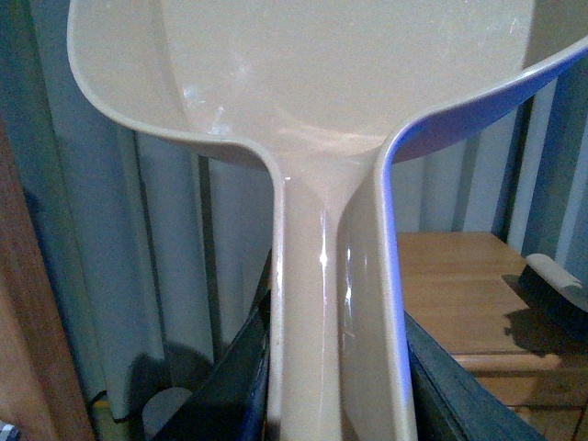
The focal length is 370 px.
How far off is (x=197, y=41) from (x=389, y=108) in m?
0.111

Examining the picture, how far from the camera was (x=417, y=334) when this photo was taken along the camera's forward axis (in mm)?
81

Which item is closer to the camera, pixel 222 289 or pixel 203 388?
pixel 203 388

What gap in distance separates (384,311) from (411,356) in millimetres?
12

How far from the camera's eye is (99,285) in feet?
2.565

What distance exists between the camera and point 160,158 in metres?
0.708

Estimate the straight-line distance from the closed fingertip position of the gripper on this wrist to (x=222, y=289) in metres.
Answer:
0.723

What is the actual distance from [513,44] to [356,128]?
75 mm

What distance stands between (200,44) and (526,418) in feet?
2.014

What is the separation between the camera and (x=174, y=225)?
0.759 m

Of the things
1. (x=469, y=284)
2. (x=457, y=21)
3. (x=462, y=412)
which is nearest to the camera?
(x=462, y=412)

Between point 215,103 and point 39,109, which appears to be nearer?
point 215,103

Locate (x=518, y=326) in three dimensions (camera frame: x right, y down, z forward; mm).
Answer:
(322, 145, 520)

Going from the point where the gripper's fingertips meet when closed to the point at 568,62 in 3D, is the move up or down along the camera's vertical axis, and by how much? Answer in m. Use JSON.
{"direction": "up", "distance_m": 0.059}

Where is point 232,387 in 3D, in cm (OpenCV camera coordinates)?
(-1.1, 2.9, 6.6)

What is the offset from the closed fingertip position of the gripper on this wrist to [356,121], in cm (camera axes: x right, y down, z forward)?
(2.0, -7.0, 6.9)

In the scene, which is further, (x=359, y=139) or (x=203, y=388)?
(x=359, y=139)

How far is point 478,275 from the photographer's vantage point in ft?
2.163

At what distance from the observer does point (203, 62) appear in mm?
195

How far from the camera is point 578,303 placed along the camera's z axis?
1.612 ft

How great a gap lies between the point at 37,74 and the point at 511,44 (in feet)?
2.524

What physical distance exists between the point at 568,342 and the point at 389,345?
1.831 ft

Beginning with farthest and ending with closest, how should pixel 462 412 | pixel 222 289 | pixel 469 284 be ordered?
pixel 222 289, pixel 469 284, pixel 462 412

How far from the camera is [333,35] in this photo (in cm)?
18.1

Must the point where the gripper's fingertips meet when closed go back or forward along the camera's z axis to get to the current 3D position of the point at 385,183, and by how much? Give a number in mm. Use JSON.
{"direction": "back", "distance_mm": 22}

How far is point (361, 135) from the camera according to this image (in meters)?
0.168

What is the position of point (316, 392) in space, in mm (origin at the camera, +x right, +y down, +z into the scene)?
(5, 38, 82)
